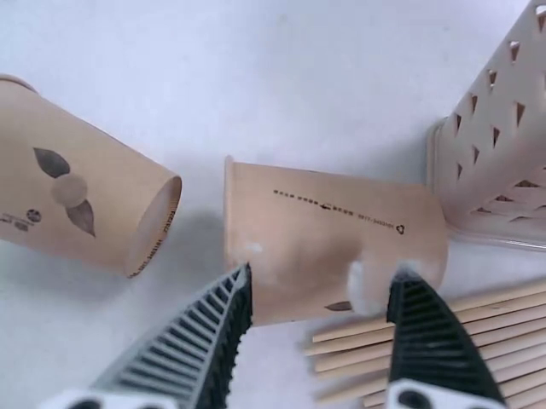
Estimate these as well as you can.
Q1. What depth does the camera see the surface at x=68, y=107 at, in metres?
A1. 0.226 m

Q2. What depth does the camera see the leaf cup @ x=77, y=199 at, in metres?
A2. 0.148 m

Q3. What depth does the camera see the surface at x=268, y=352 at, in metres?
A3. 0.186 m

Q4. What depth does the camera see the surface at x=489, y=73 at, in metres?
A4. 0.156 m

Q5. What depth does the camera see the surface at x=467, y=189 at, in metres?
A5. 0.165 m

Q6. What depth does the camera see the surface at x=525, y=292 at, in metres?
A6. 0.189 m

